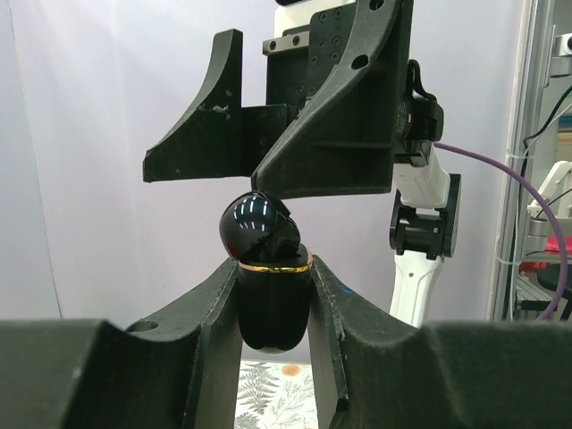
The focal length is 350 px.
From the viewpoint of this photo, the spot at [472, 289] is 743 mm away.
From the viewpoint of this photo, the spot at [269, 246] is 106 mm away.
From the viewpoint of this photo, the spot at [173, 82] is 734 mm away.
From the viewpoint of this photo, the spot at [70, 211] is 840 mm away.
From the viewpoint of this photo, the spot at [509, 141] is 658 mm away.
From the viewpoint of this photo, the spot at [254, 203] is 105 mm away.
